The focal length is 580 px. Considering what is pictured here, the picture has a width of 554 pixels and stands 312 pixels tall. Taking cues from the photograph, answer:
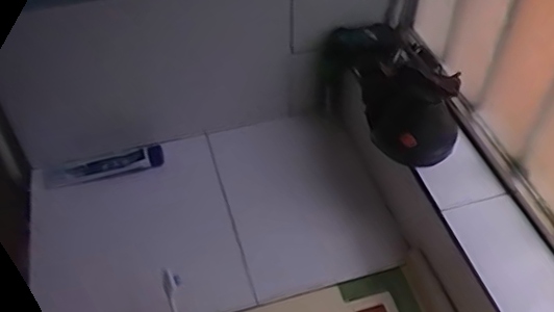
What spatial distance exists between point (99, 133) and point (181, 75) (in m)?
0.229

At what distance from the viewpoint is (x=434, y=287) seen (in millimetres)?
751

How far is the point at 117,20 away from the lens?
76.2 centimetres

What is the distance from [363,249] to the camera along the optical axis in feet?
3.260

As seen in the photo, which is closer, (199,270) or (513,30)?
(513,30)

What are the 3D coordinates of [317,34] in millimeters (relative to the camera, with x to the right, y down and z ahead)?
(65, -197, 948)

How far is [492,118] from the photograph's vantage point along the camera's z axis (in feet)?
2.517

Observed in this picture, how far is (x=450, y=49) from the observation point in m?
0.841

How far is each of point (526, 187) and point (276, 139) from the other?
40.3 centimetres

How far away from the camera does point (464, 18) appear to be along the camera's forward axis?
79.0 cm

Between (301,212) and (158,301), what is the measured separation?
0.919 feet

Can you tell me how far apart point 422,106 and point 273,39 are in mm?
314

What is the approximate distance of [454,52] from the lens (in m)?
0.826

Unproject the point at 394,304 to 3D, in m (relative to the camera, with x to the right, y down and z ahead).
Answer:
(0.152, 0.193, 0.758)

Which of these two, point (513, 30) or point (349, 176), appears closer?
point (513, 30)

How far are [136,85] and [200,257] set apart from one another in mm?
300

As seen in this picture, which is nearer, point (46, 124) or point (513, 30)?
point (513, 30)

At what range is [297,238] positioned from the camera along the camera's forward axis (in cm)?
100.9

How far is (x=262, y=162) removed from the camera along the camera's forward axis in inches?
38.70

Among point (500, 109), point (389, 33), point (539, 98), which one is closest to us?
point (539, 98)

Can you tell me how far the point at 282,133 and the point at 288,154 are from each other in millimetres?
37

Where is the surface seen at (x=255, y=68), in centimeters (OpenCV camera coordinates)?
(-3.6, -15.0, 99.2)

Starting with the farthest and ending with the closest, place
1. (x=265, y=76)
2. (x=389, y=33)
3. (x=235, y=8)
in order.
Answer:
(x=265, y=76) → (x=389, y=33) → (x=235, y=8)
